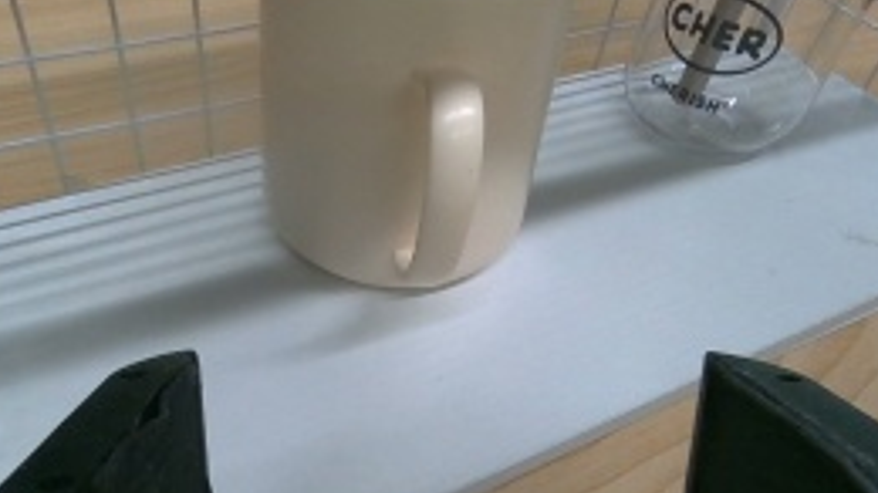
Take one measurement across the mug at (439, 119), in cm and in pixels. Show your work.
Physical size ≈ 7.4 cm
Endpoints: (265, 119), (541, 119)
Apparent size = 541 - 265 = 276 px
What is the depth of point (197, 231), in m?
0.235
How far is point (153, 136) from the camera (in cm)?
29.0
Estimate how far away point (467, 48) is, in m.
0.164
